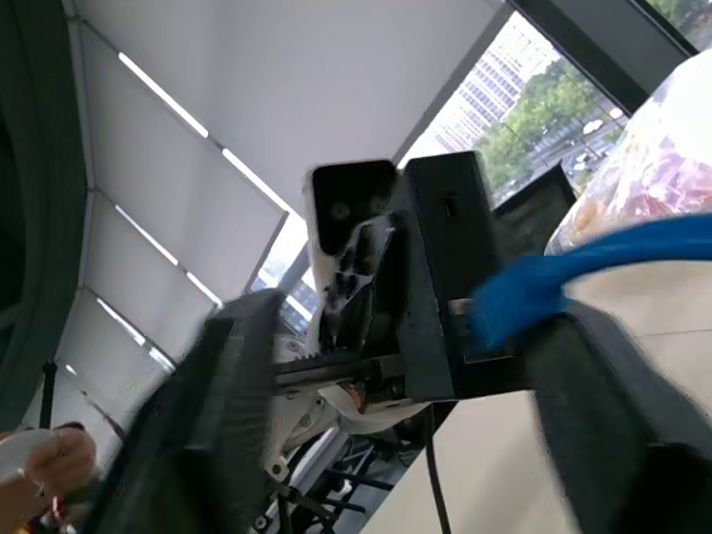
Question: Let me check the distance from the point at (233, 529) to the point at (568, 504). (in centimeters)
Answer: Looks like 5.4 cm.

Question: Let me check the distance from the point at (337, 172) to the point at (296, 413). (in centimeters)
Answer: Looks like 12.6 cm.

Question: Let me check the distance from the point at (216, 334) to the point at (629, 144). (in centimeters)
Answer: Looks like 53.5 cm.

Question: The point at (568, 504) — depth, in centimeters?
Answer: I'd estimate 7.9 cm.

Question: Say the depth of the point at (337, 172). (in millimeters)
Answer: The point at (337, 172) sits about 230 mm away.

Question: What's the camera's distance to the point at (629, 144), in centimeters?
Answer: About 50.0 cm.

